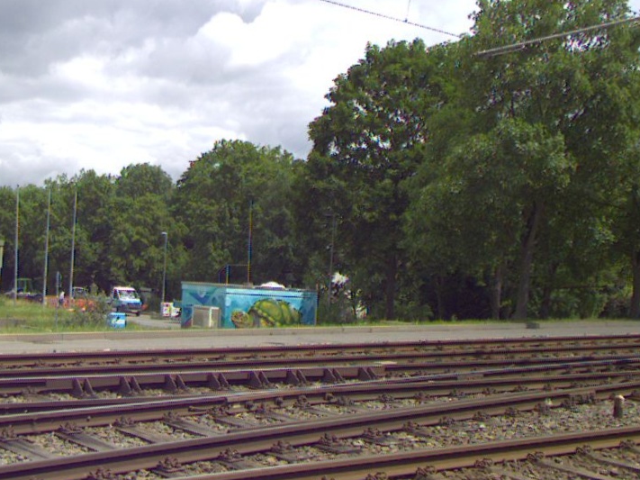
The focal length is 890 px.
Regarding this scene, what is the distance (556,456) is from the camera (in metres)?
7.68

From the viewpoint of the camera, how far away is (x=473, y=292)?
2032 inches

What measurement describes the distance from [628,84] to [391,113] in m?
17.7

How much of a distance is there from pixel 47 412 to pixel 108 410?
66cm

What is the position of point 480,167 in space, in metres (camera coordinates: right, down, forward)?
(4.42, -1.98, 27.45)

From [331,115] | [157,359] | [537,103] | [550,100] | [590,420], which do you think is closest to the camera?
[590,420]

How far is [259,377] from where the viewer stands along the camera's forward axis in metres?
11.0

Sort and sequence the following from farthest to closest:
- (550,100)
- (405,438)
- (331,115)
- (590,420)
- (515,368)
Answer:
(331,115)
(550,100)
(515,368)
(590,420)
(405,438)

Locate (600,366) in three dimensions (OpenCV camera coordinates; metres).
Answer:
(3.76, 1.71, 13.46)

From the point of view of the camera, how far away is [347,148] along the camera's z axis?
41568 mm

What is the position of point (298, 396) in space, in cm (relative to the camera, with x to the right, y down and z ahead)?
(-25, 162, 967)

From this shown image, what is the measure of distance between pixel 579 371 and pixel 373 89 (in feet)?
102

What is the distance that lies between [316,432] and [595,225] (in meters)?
25.8

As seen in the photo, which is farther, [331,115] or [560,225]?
[331,115]

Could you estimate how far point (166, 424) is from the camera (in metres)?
7.90

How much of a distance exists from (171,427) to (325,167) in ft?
111

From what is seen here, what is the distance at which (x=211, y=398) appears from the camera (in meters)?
8.81

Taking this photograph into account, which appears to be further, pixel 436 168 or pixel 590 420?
pixel 436 168

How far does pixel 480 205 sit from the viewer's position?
3063cm

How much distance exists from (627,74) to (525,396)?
19763mm

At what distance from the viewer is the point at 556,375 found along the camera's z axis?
1274 centimetres

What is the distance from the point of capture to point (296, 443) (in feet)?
24.4

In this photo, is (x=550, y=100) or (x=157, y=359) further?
(x=550, y=100)
